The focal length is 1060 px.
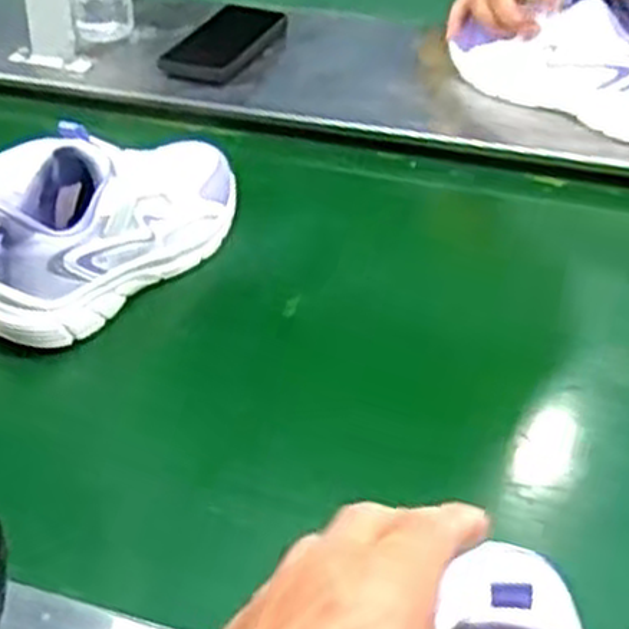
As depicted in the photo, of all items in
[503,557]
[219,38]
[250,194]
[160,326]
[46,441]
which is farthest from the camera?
[219,38]

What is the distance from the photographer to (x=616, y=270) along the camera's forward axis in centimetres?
88.5

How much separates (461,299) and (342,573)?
556 millimetres

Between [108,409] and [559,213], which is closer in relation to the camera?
[108,409]

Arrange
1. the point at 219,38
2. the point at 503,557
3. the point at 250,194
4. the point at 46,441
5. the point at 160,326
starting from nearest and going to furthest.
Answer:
the point at 503,557 < the point at 46,441 < the point at 160,326 < the point at 250,194 < the point at 219,38

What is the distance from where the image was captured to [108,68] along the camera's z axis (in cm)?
111.4

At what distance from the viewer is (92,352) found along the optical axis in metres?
0.780

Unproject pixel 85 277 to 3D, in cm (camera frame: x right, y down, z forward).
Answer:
(-16.6, -2.7, 75.5)

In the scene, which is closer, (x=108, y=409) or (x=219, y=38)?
(x=108, y=409)

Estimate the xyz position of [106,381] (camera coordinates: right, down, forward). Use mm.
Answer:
(-153, 49, 766)

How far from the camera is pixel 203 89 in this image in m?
1.065

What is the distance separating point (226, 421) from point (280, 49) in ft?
1.598

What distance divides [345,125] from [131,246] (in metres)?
0.298

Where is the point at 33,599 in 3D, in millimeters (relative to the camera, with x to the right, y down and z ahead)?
(-151, 154, 553)

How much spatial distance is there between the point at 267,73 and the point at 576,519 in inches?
22.22

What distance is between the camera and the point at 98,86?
1096mm

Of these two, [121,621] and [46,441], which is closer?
[121,621]

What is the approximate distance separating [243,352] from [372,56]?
1.277ft

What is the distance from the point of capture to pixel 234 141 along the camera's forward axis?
3.381 ft

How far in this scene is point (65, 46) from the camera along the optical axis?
3.518 feet

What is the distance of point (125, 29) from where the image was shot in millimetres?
1126

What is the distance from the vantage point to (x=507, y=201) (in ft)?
3.028

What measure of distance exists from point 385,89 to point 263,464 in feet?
1.531
